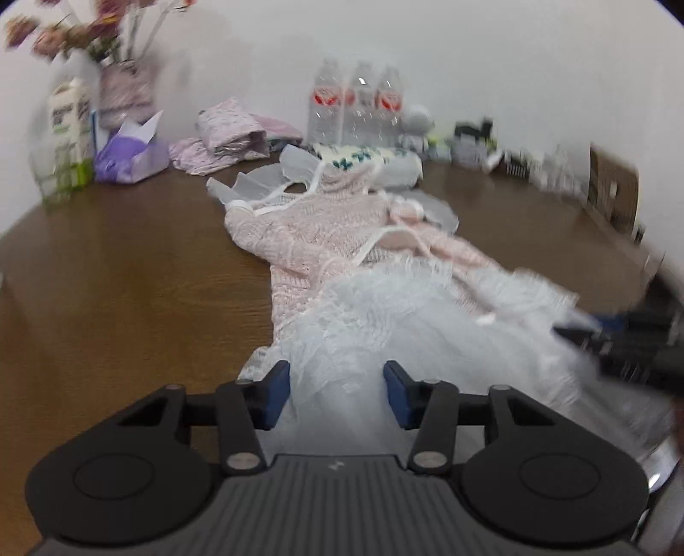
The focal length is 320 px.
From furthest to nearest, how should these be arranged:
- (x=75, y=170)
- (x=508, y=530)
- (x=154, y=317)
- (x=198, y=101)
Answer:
(x=198, y=101) → (x=75, y=170) → (x=154, y=317) → (x=508, y=530)

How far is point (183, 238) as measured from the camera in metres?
0.311

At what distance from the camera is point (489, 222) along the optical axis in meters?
0.429

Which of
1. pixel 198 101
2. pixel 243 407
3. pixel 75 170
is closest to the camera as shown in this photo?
pixel 243 407

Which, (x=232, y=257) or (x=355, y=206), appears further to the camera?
(x=355, y=206)

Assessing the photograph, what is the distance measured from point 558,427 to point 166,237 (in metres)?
0.362

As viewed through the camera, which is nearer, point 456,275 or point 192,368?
point 192,368

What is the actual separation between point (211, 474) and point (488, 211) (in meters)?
0.516

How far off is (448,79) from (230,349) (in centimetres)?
82.7

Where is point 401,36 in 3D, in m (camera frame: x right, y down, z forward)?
(0.154, -0.616, 0.584)

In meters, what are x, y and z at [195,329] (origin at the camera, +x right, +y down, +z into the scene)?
(-0.102, 0.028, 0.210)

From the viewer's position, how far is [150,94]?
1.721 feet

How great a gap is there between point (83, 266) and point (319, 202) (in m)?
0.276

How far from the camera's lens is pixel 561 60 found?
1.960 feet

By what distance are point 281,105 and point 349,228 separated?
0.534m

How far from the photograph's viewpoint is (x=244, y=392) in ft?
0.311

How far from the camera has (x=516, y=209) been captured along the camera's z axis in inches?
19.86

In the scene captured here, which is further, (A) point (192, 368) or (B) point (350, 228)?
(B) point (350, 228)

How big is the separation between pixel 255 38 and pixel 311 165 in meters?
0.445

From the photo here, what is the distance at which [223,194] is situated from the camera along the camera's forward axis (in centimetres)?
37.6

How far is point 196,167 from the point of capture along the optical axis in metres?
0.499

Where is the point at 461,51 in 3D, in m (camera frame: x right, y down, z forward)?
(0.319, -0.618, 0.612)

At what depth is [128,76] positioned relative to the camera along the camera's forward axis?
1.453 feet
